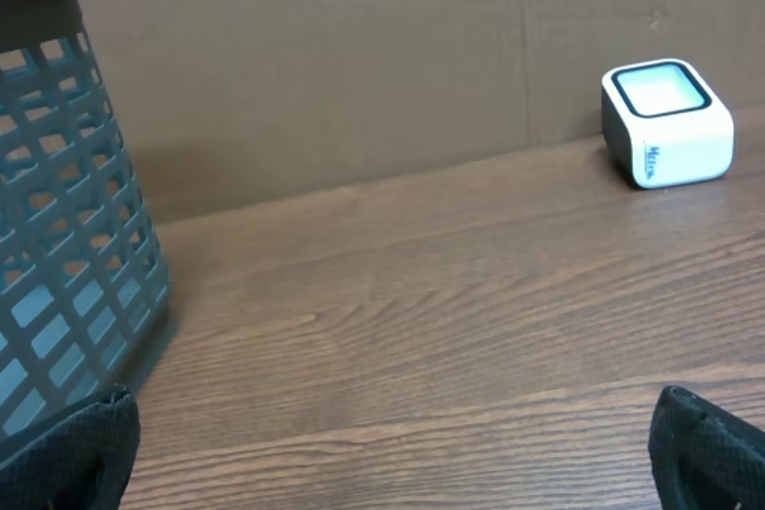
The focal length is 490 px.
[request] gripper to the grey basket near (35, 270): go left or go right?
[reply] left
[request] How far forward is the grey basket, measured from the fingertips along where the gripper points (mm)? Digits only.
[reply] 158
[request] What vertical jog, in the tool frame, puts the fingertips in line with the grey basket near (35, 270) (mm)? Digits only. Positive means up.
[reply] -58
